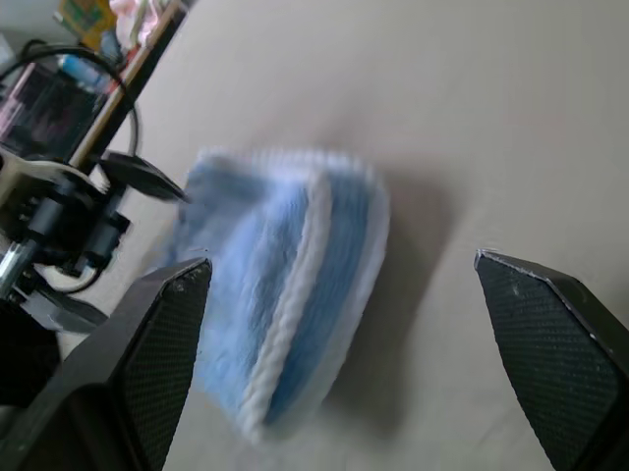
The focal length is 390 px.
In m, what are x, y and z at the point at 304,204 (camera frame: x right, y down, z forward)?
(-0.002, -0.012, 0.154)

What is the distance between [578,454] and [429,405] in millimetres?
65

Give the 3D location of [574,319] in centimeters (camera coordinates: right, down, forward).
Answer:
(4.5, 1.4, 6.5)

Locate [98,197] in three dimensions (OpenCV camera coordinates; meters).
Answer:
(-0.124, -0.022, 0.224)

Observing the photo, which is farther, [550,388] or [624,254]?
[624,254]

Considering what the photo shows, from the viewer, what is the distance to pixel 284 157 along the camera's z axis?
0.190 meters

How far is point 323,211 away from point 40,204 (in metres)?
0.165

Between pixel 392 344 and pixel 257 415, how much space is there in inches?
2.15

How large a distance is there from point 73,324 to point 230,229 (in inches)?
3.71

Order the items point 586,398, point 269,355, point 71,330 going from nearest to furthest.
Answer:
point 586,398, point 269,355, point 71,330

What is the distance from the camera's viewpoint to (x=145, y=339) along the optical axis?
2.46 inches

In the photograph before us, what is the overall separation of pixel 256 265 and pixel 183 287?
8.8 cm

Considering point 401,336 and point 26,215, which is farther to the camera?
point 26,215

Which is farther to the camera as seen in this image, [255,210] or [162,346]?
[255,210]

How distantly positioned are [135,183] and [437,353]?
18.2 centimetres

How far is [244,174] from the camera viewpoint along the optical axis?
214 mm

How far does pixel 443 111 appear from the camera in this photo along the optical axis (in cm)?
17.7

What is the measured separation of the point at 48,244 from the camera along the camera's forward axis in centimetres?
20.6

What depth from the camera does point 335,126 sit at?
0.232m

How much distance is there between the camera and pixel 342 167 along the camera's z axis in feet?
0.522

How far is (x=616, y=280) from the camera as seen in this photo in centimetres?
10.4

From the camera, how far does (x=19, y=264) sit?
20.2 centimetres

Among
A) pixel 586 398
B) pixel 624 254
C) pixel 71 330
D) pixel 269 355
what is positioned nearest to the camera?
pixel 586 398
